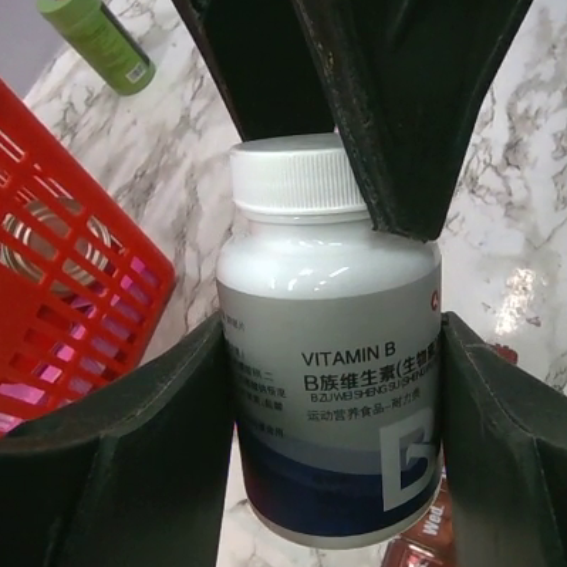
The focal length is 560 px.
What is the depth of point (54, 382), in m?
0.336
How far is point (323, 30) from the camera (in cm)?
9.0
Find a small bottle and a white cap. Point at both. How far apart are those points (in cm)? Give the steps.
Small bottle: pixel (330, 299), depth ≈ 10.3 cm
White cap: pixel (299, 174), depth ≈ 10.3 cm
Difference across the image ≈ 2.4 cm
Depth difference = 10.3 - 10.3 = 0.0 cm
Straight-line distance = sqrt(difference across the image^2 + depth difference^2) = sqrt(2.4^2 + 0.0^2) = 2.4 cm
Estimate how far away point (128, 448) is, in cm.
7.3
